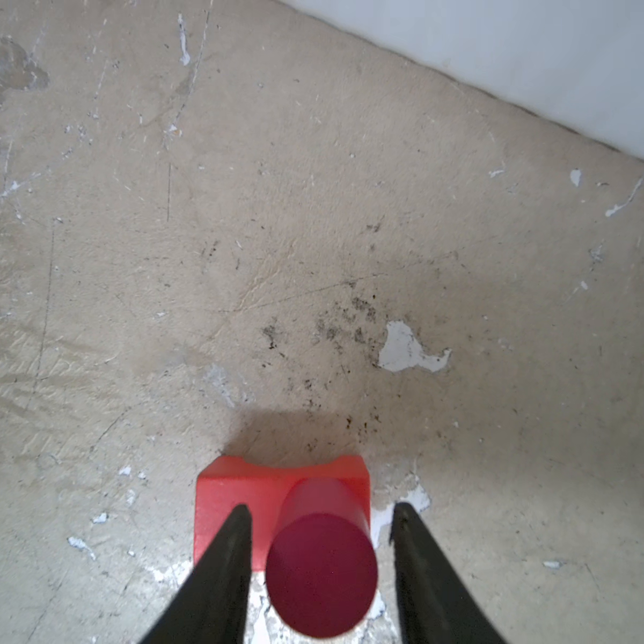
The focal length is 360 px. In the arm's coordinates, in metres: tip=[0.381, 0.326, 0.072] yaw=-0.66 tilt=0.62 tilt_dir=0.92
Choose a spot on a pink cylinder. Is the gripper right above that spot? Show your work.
Pink cylinder: pixel (321, 574)
Going straight down, the gripper lands at: (316, 525)
Gap right in the picture ≈ 0.001 m
Gap up in the picture ≈ -0.011 m
Picture right, in the arm's axes = (cos(yaw), sin(yaw)) = (cos(-0.66), sin(-0.66)) = (0.790, -0.613)
Picture up, in the arm's axes = (-sin(yaw), cos(yaw)) = (0.613, 0.790)
Move = gap right × picture right + gap up × picture up = 0.001 × (0.790, -0.613) + (-0.011) × (0.613, 0.790) = (-0.006, -0.009) m
New position = tip + move = (0.381, 0.326) + (-0.006, -0.009) = (0.375, 0.317) m
Length of the move = √((-0.006)² + (-0.009)²) = 0.011 m
Lined up (within 0.02 m)? 0.011 < 0.02, so yes
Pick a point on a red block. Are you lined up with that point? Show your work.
Red block: pixel (234, 487)
Going straight down, the gripper lands at: (316, 525)
Gap right in the picture ≈ -0.029 m
Gap up in the picture ≈ 0.002 m
Picture right, in the arm's axes = (cos(yaw), sin(yaw)) = (cos(-0.66), sin(-0.66)) = (0.790, -0.613)
Picture up, in the arm's axes = (-sin(yaw), cos(yaw)) = (0.613, 0.790)
Move = gap right × picture right + gap up × picture up = -0.029 × (0.790, -0.613) + 0.002 × (0.613, 0.790) = (-0.022, 0.019) m
New position = tip + move = (0.381, 0.326) + (-0.022, 0.019) = (0.359, 0.345) m
Length of the move = √((-0.022)² + 0.019²) = 0.029 m
Lined up (within 0.02 m)? 0.029 ≥ 0.02, so no
